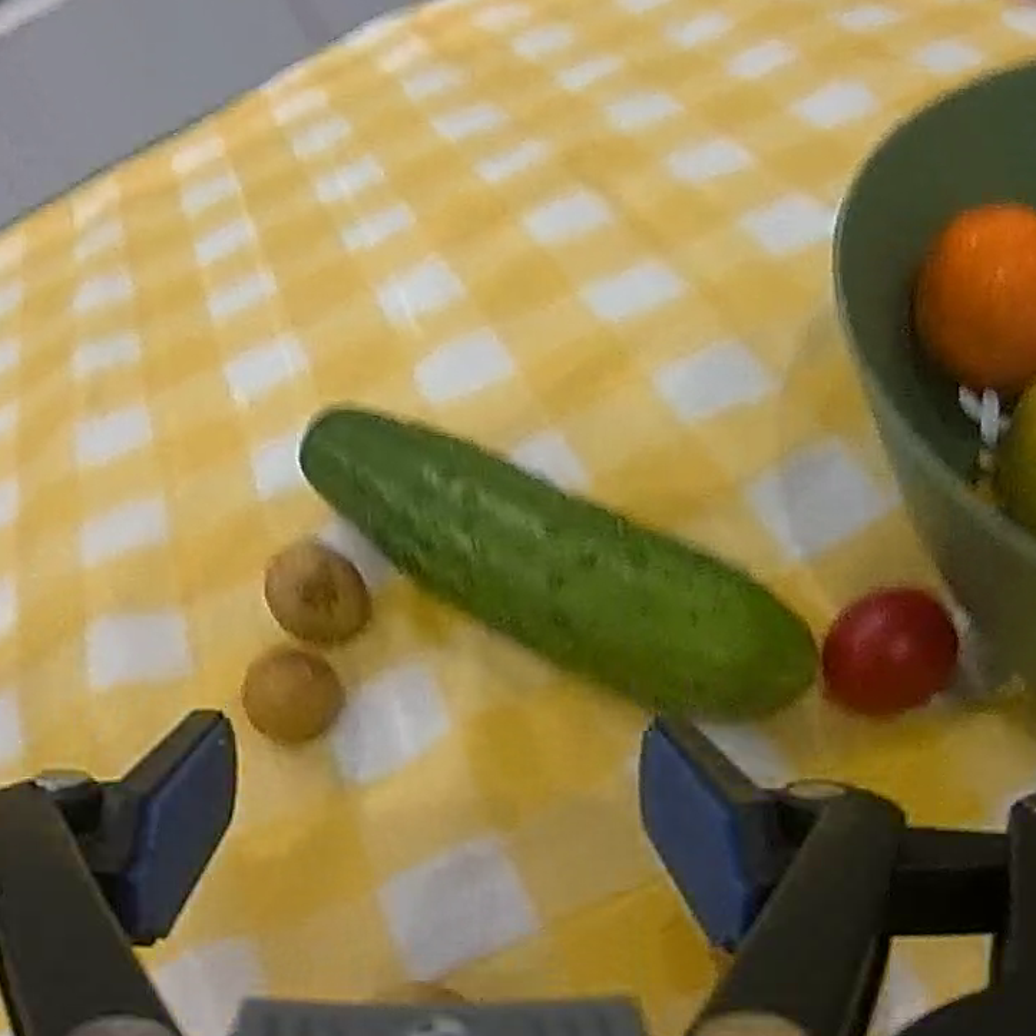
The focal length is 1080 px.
A bar sliding in from the left side of the image would reach which one last, the cherry tomato seen at <887, 651> or the cucumber?

the cherry tomato

In image pixels, stepping by dx = x of the cherry tomato seen at <887, 651> minus x of the cucumber moves you which way, left or right?

right

